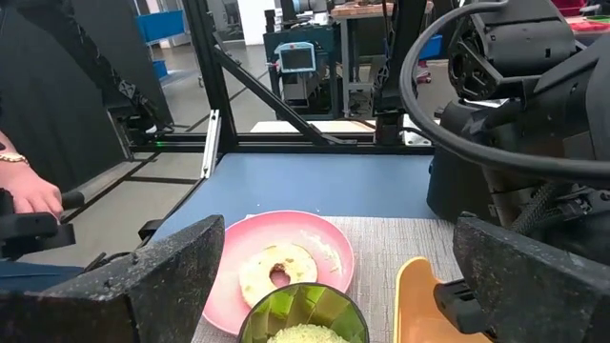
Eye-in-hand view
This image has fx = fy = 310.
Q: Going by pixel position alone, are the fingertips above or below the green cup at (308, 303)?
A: above
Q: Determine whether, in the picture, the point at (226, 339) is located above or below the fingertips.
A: below
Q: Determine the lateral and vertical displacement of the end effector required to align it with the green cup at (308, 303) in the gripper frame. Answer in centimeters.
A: 0.9 cm to the left, then 12.7 cm down
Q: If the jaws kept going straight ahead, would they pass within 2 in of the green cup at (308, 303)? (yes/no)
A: no
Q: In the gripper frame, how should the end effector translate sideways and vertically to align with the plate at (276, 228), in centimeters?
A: 5.3 cm to the left, then 17.2 cm down
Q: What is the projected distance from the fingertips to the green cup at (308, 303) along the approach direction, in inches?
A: around 3.8 in
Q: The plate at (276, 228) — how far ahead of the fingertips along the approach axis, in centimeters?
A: around 28.8 cm
